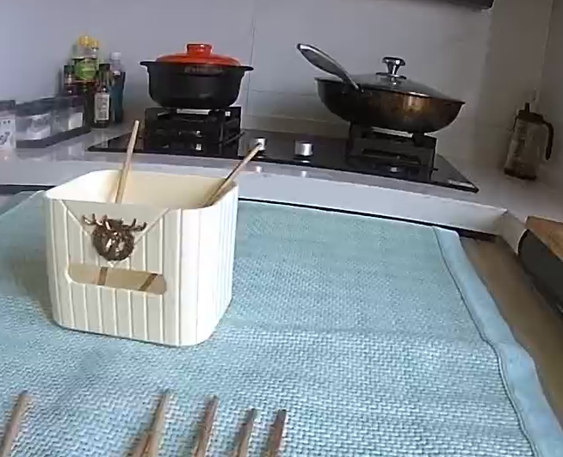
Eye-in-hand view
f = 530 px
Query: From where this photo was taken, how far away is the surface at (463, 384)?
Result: 17.2 in
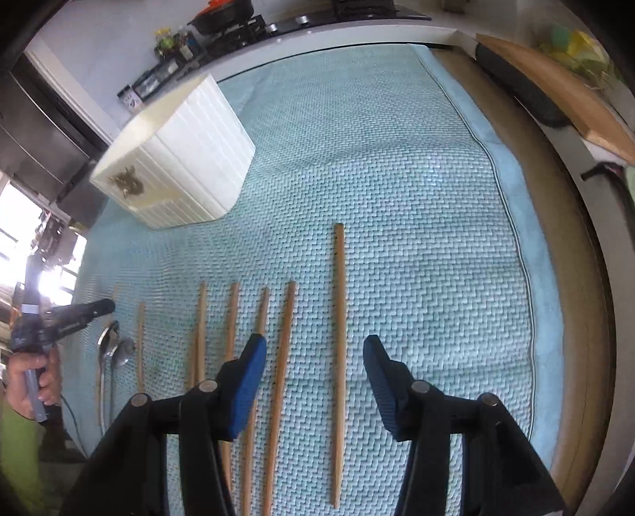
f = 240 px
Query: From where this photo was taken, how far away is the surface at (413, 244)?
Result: 7.2 in
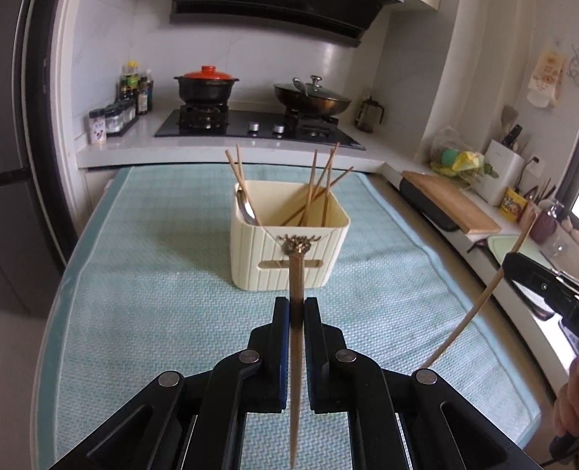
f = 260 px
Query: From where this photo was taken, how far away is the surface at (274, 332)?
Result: 3.6 in
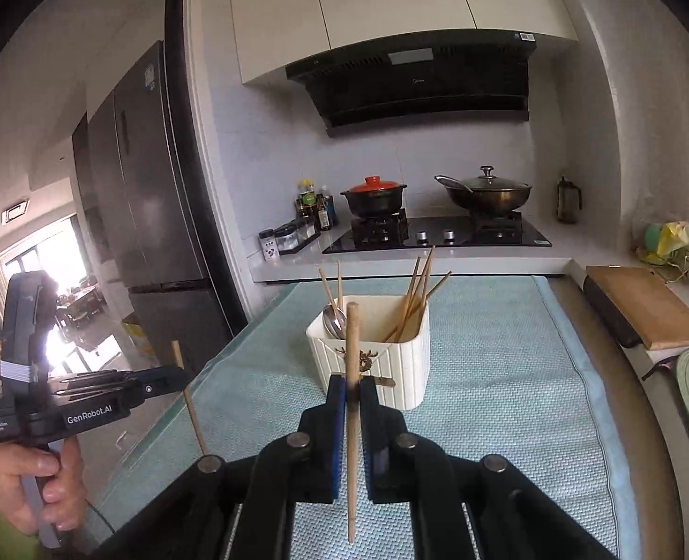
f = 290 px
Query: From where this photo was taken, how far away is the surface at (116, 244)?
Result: 47.8 in
